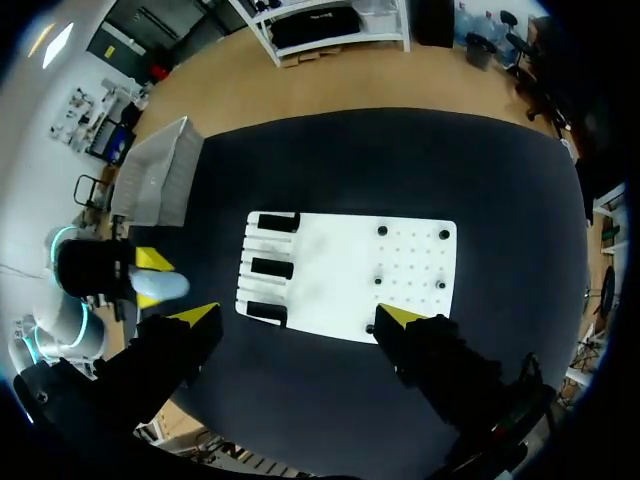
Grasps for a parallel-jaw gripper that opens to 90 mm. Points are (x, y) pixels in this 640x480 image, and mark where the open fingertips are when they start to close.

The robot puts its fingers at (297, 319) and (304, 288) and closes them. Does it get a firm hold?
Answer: No

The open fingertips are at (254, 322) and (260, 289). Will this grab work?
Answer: Yes

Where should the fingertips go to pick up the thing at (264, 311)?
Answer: [[270, 324], [274, 296]]

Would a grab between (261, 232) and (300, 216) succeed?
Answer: No

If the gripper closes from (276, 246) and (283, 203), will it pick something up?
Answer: Yes

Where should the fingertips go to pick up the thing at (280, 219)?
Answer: [[282, 239], [286, 210]]

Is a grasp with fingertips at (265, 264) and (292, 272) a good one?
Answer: No

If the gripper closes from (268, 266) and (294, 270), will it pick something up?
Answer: No

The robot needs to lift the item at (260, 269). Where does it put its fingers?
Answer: [[276, 283], [280, 253]]

